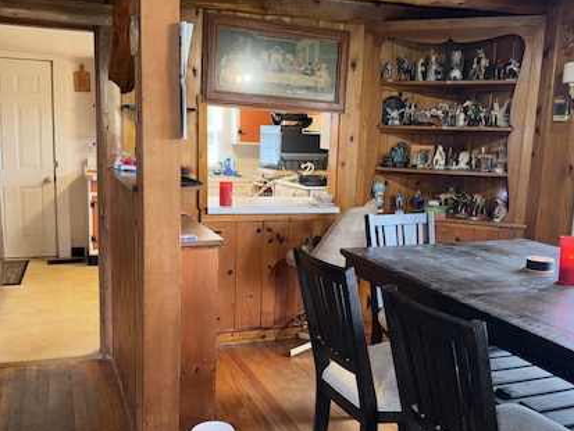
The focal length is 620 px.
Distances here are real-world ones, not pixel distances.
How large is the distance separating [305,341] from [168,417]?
1.55m

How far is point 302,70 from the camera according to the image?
12.7 feet

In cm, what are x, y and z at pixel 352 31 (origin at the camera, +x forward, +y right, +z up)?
(395, 42, 117)

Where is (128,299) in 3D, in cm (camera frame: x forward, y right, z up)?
(283, -72, -39)

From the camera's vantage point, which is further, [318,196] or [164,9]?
[318,196]

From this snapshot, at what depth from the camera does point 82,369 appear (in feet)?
11.3

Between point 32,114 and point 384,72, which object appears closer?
point 384,72

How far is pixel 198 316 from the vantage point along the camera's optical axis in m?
2.67

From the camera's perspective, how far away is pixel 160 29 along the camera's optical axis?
89.1 inches

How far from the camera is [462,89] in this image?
4.16 metres

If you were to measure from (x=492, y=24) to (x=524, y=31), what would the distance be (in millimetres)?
194

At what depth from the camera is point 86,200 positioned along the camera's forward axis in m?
6.21

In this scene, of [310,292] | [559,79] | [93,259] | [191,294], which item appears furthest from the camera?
[93,259]

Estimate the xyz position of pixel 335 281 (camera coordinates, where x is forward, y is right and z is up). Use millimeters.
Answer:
(1788, 143, -193)

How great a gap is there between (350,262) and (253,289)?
55.0 inches

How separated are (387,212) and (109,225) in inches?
71.0

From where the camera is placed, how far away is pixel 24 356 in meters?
3.60

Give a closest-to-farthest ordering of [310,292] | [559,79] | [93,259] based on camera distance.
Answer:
[310,292] < [559,79] < [93,259]

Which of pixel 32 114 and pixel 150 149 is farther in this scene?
pixel 32 114

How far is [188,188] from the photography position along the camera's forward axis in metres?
2.84

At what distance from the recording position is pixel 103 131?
345 centimetres

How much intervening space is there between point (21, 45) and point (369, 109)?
10.7 ft

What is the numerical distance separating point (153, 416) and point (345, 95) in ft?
7.82
